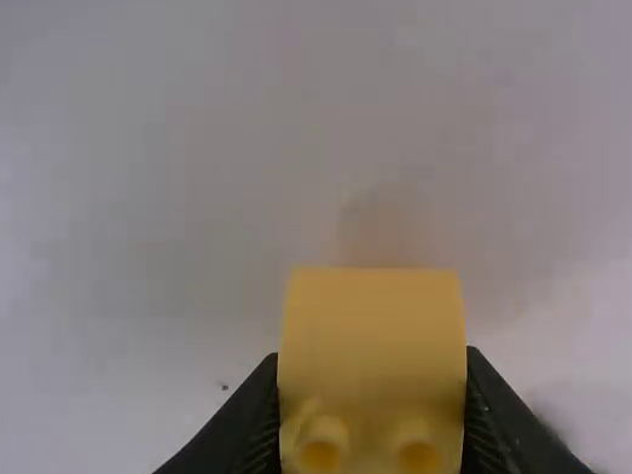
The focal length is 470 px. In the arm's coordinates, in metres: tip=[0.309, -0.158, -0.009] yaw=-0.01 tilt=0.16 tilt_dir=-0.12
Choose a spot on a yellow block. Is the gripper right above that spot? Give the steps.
Yellow block: at (374, 353)
Spot straight below the gripper: (371, 377)
Error right in the picture ≈ -0.001 m
Error up in the picture ≈ 0.015 m
Picture right, in the arm's axes = (cos(yaw), sin(yaw)) = (cos(-0.01), sin(-0.01)) = (1.000, -0.010)
Picture up, in the arm's axes = (-sin(yaw), cos(yaw)) = (0.010, 1.000)
Move = error right * picture right + error up * picture up = -0.001 * (1.000, -0.010) + 0.015 * (0.010, 1.000) = (-0.001, 0.015) m
Target = tip + move = (0.309, -0.158) + (-0.001, 0.015) = (0.308, -0.143) m
Length of the move = sqrt((-0.001)^2 + 0.015^2) = 0.015 m
Lined up (within 0.02 m)? 0.015 < 0.02, so yes
